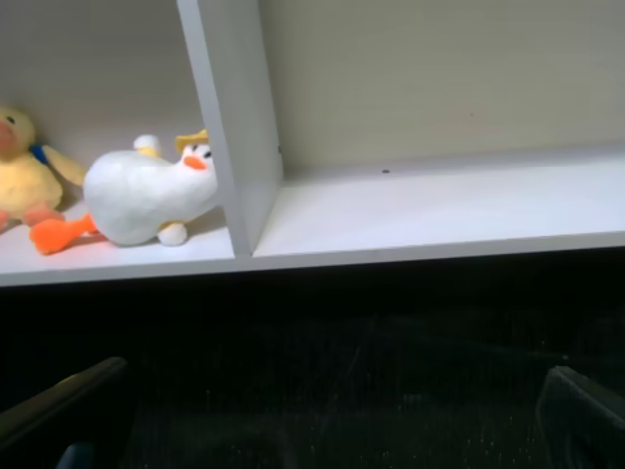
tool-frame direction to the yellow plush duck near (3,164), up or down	down
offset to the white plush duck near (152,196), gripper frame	left by 0.15 meters, down by 0.05 meters, forward by 0.23 meters
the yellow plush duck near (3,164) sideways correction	left by 0.32 meters
